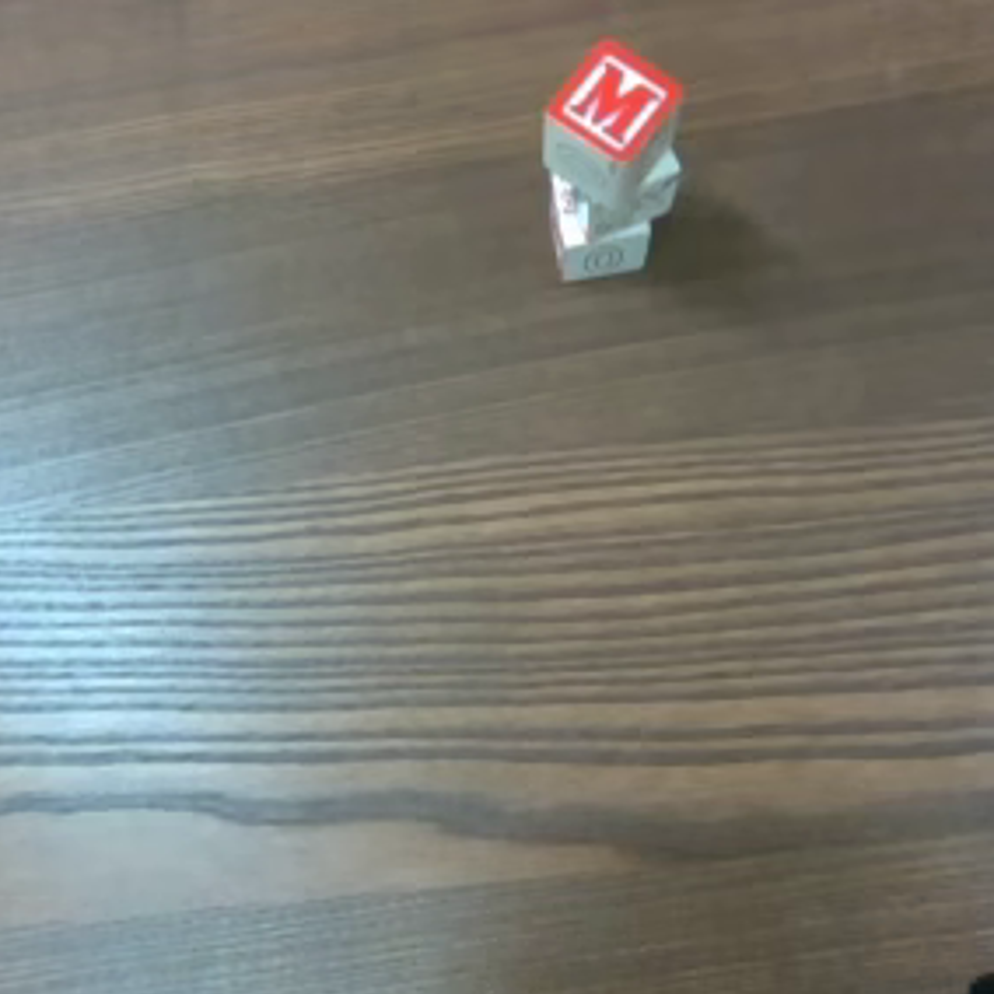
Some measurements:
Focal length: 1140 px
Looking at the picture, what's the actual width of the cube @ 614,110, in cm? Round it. around 4 cm
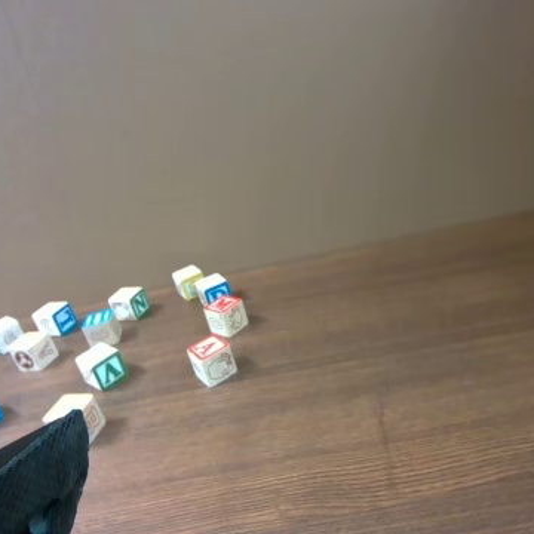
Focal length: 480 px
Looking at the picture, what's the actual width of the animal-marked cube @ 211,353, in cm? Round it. around 4 cm
